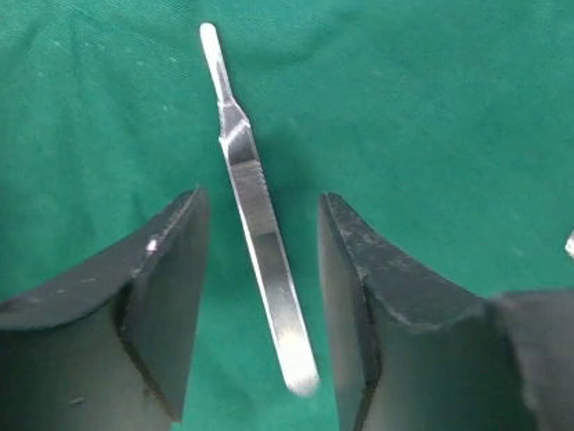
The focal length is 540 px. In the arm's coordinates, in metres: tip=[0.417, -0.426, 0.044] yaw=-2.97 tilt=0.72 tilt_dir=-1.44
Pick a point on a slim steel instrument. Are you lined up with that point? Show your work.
Slim steel instrument: at (230, 128)
Going straight down, the gripper lands at: (261, 186)
Error right in the picture: about -0.009 m
Error up in the picture: about 0.018 m
Picture right, in the arm's axes = (cos(yaw), sin(yaw)) = (cos(-2.97), sin(-2.97)) = (-0.985, -0.171)
Picture up, in the arm's axes = (-sin(yaw), cos(yaw)) = (0.171, -0.985)
Move = error right * picture right + error up * picture up = -0.009 * (-0.985, -0.171) + 0.018 * (0.171, -0.985) = (0.012, -0.016) m
Target = tip + move = (0.417, -0.426) + (0.012, -0.016) = (0.429, -0.442) m
Length of the move = sqrt(0.012^2 + (-0.016)^2) = 0.02000 m
Lined up (within 0.02 m)? 0.02000 >= 0.02, so no
